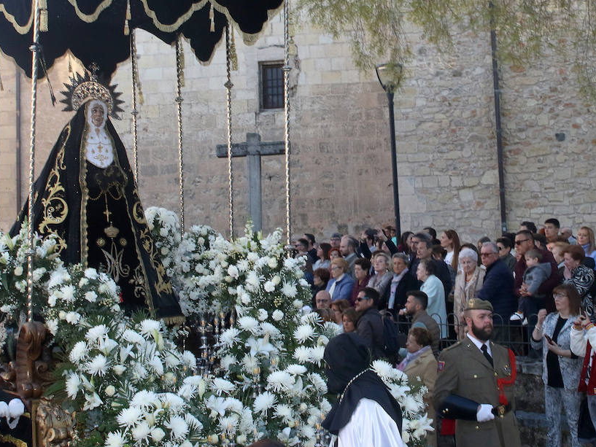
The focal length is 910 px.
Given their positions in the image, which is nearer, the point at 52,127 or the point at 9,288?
the point at 9,288

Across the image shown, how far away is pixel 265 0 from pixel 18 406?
13.1 feet

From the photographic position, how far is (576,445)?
27.6ft

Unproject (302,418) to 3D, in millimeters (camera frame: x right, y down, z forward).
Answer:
(32, 1329, 6251)

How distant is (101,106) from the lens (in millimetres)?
7540

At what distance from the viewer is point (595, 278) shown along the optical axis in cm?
910

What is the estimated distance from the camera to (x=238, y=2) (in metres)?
8.06

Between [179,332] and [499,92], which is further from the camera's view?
[499,92]

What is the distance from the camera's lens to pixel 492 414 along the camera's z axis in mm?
6442

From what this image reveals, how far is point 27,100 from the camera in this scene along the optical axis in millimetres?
20474

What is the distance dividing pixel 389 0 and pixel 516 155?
5802mm

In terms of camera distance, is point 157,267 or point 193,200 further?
point 193,200

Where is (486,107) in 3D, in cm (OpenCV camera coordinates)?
(388, -240, 1862)

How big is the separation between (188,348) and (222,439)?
2.23m

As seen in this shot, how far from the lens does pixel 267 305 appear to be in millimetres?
6955

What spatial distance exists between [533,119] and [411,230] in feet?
11.1

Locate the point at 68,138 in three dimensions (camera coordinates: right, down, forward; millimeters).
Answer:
(-1823, -680, 7438)

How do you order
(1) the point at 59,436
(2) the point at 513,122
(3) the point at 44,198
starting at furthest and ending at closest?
(2) the point at 513,122
(3) the point at 44,198
(1) the point at 59,436

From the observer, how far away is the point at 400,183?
18.9 meters

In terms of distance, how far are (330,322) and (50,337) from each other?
2.19m

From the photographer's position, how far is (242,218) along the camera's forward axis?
1994 centimetres

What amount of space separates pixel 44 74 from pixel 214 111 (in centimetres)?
1203

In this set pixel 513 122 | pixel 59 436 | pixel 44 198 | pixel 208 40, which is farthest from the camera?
pixel 513 122
